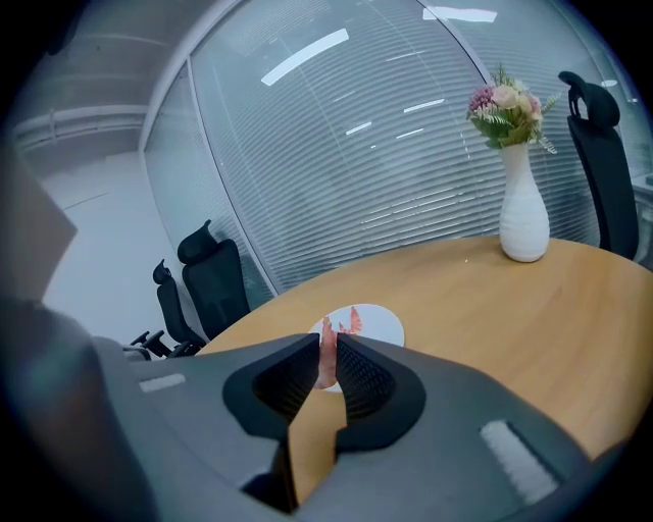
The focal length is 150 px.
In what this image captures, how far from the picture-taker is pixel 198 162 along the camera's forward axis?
1.959 ft

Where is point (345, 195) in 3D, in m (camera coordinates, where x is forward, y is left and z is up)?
(0.475, -0.055, 0.204)

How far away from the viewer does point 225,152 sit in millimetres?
543

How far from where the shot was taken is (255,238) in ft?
2.253

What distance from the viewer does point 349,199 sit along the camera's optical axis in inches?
18.75

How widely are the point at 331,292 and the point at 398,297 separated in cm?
16.8

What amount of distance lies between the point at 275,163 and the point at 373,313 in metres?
0.581

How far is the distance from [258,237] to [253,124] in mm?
482

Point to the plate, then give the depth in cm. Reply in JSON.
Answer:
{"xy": [380, 326], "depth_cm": 20.4}

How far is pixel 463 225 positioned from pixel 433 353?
16.99 inches

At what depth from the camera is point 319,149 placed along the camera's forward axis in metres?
0.436

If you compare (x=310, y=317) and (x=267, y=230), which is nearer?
(x=310, y=317)

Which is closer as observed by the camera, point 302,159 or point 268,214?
point 302,159

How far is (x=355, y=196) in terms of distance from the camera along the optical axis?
46.5 cm

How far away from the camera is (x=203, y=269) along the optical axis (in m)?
0.696

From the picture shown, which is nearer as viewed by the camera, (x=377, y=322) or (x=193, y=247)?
(x=377, y=322)

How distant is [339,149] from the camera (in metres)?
0.418

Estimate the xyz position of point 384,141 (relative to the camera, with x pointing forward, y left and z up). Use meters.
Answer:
(0.367, -0.161, 0.338)
